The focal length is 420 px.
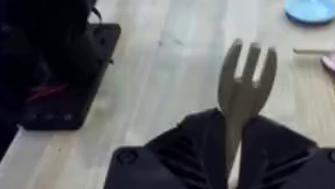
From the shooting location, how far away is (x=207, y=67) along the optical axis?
538 mm

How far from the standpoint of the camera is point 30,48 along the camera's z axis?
509mm

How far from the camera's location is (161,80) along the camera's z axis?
0.53 m

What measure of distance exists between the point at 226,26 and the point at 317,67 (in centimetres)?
15.2

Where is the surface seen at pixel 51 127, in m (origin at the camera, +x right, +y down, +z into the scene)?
(-0.127, 0.037, 0.490)

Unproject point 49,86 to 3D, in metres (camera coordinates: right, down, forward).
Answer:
(-0.138, -0.010, 0.525)

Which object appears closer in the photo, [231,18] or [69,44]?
[69,44]

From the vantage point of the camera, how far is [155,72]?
1.785 ft

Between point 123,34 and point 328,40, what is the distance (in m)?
0.29

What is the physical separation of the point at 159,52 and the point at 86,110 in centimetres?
13.3

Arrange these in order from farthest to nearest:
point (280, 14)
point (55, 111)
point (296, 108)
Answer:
point (280, 14) > point (55, 111) > point (296, 108)

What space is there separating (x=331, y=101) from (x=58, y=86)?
32.5cm

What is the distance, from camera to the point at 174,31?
0.61 meters

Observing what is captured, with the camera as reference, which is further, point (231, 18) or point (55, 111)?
point (231, 18)

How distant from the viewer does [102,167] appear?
1.446 feet

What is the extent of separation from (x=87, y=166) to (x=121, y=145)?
41 millimetres

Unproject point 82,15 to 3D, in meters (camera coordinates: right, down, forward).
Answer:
(-0.089, -0.085, 0.466)

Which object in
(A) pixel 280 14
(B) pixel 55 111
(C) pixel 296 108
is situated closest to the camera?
(C) pixel 296 108

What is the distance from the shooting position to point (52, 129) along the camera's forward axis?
49.2 centimetres

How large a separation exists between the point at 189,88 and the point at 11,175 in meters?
0.21

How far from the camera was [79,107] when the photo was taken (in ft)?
1.64

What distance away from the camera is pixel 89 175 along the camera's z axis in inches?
17.16
